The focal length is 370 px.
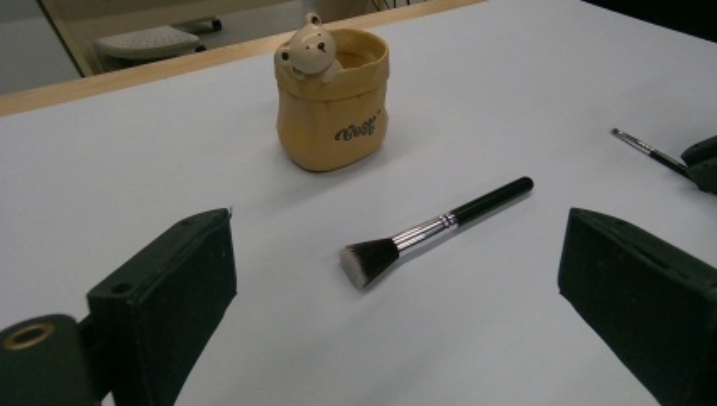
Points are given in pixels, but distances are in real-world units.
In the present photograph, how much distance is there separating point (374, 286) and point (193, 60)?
15.47 inches

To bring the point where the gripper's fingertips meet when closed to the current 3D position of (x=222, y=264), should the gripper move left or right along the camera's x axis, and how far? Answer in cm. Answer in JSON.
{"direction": "left", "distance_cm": 4.2}

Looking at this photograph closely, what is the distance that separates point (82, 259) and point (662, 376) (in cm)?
27.0

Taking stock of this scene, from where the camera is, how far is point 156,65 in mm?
442

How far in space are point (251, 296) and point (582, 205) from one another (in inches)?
8.94

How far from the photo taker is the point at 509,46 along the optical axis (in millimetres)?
442

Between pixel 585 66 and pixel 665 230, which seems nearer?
pixel 665 230

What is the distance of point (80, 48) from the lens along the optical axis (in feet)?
3.808

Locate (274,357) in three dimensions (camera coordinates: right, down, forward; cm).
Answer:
(-4.1, 7.6, 18.0)

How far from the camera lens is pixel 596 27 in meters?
0.486

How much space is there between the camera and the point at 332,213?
9.73 inches

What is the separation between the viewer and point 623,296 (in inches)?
2.96

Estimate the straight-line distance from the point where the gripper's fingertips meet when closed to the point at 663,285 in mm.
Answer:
66

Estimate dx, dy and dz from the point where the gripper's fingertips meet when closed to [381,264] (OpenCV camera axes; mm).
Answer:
(3, 27, 93)

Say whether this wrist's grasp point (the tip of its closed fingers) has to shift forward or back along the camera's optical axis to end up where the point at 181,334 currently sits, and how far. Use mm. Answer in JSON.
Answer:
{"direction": "back", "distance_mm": 42}

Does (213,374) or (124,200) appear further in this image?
(124,200)

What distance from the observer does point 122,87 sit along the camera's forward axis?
401 mm

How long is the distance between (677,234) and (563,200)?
0.229 ft

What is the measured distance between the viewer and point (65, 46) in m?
1.121

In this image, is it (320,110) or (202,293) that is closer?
(202,293)

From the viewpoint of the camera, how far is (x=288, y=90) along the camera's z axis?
239mm

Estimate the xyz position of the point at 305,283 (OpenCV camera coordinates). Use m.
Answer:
(-0.031, 0.046, 0.210)

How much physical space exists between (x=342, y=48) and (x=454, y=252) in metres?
0.172

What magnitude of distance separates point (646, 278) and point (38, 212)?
0.325 metres

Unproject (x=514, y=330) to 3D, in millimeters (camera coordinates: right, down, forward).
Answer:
(81, 67, 191)

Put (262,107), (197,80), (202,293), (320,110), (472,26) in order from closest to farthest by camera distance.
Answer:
(202,293), (320,110), (262,107), (197,80), (472,26)

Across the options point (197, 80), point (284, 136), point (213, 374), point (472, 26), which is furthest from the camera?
point (472, 26)
